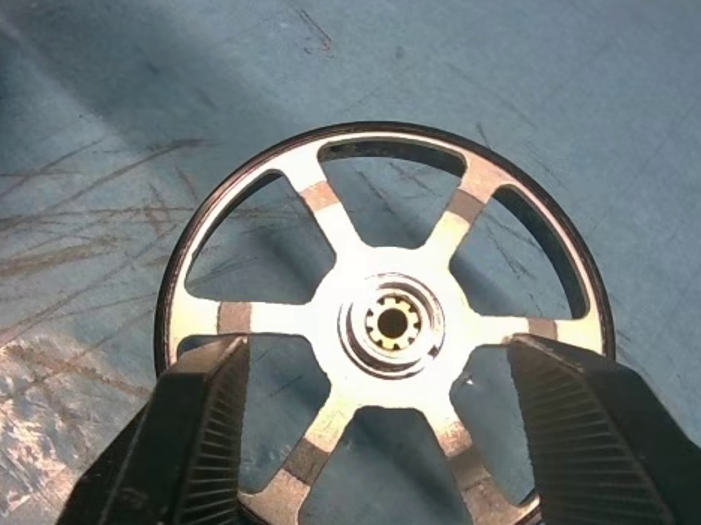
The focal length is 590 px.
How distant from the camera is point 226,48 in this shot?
0.167 meters

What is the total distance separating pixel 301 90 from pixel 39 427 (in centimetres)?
11.0

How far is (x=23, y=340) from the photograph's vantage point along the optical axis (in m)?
0.113

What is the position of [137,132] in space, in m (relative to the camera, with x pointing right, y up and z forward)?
(-0.053, 0.032, 0.144)

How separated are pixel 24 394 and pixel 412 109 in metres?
0.128

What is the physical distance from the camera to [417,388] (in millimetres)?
109

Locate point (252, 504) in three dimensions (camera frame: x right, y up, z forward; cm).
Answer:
(-1.8, -4.5, 10.6)

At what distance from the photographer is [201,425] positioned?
0.071 meters

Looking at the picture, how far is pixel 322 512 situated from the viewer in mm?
115

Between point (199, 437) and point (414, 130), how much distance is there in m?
0.083

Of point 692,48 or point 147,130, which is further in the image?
point 692,48

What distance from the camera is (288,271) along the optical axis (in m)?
0.139

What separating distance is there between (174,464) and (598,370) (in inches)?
2.30

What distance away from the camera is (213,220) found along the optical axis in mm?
123

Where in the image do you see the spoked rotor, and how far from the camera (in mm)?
[387,328], 110 mm

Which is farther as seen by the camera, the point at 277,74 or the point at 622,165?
the point at 622,165

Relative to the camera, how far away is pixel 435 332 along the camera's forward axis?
0.111m

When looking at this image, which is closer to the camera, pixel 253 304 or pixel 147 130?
pixel 253 304
